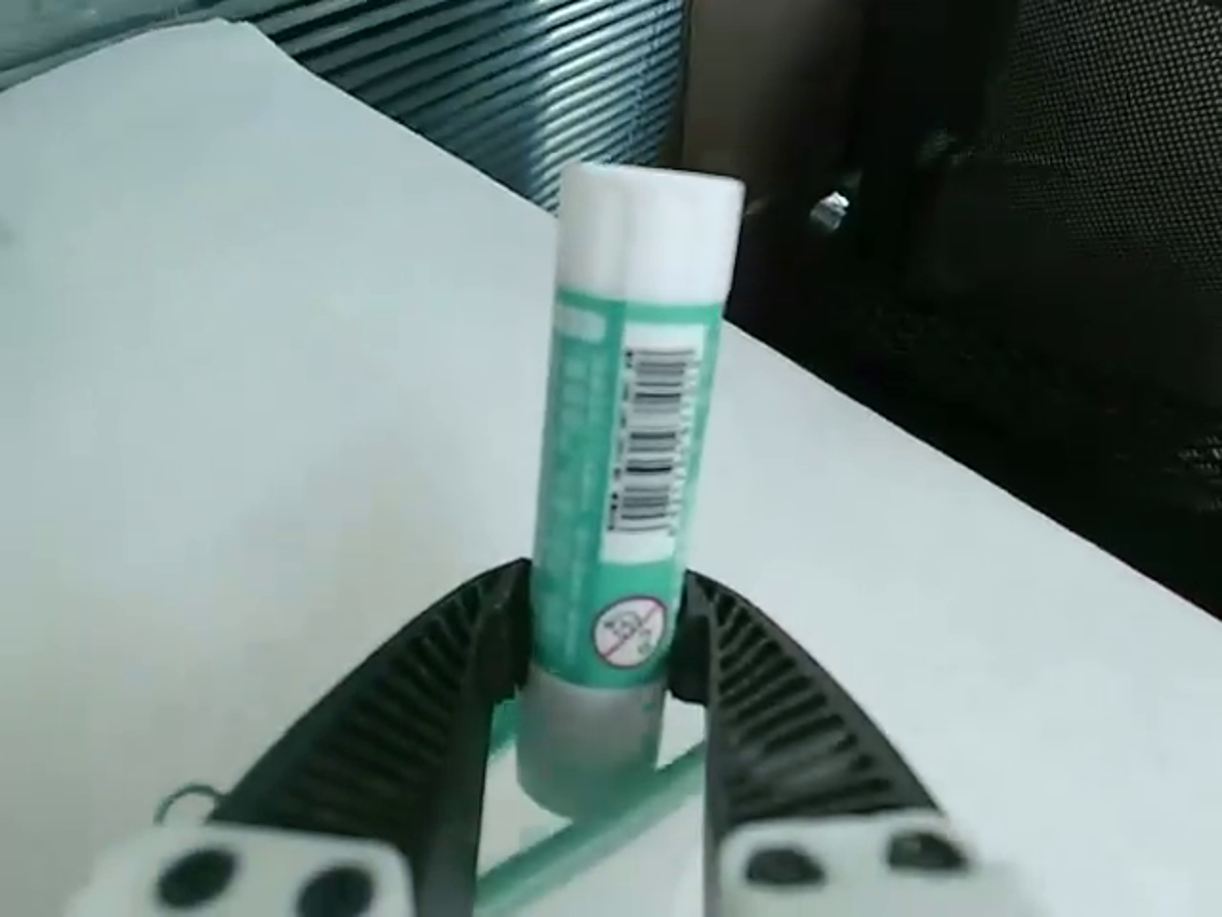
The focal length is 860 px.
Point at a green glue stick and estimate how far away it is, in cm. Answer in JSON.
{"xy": [640, 383], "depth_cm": 10.9}
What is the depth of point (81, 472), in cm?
33.8
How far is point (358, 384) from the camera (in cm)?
37.7
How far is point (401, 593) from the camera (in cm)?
32.7
